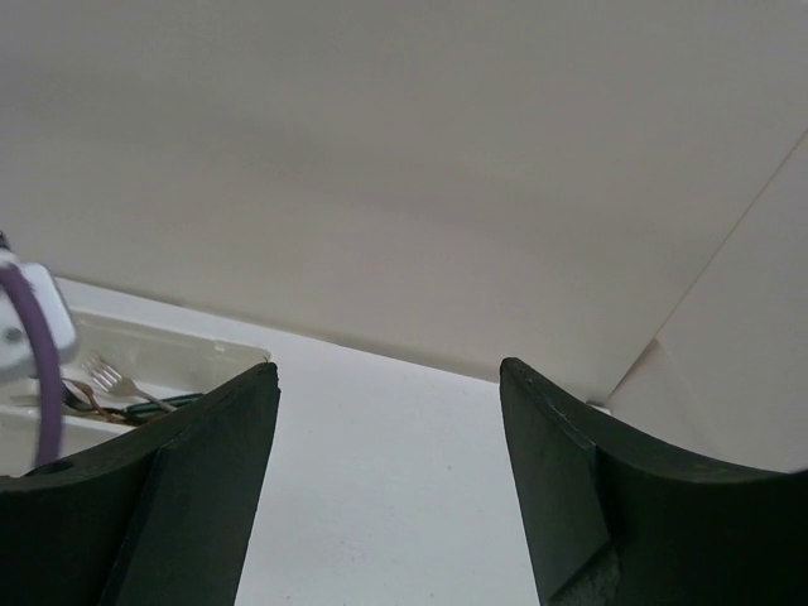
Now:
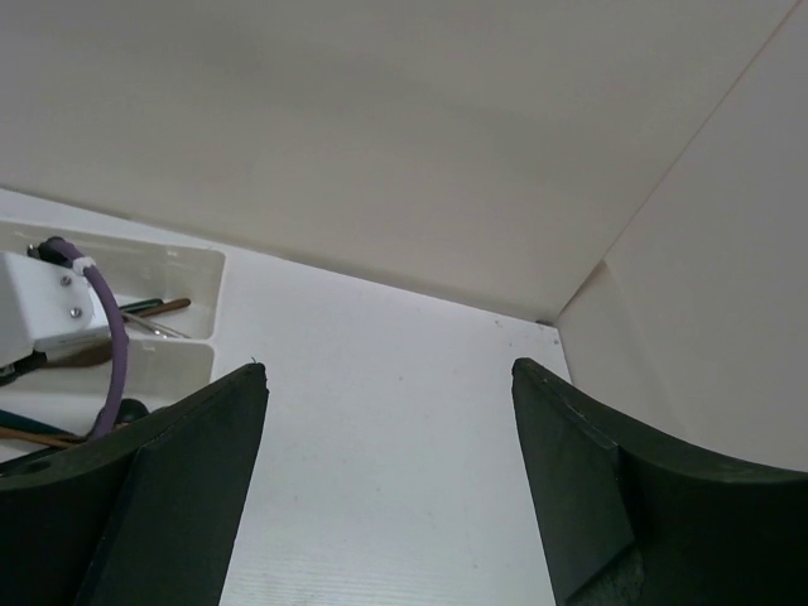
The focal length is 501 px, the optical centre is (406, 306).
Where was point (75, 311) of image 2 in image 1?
moved
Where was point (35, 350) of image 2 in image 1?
moved
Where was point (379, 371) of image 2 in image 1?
[428, 459]
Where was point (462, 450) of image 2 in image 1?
[521, 546]
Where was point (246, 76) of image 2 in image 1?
[299, 171]
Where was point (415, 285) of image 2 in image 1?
[461, 367]
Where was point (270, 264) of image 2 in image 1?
[316, 348]
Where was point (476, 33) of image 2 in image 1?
[519, 124]
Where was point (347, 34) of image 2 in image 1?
[395, 130]
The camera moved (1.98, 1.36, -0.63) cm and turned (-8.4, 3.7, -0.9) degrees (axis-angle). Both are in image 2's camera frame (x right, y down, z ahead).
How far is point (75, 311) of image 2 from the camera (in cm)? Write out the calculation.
In image 1: it moved, so can't triangulate
Depth ≈ 27.7 cm
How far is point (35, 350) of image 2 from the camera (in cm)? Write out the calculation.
In image 1: it moved, so can't triangulate
Depth ≈ 27.9 cm
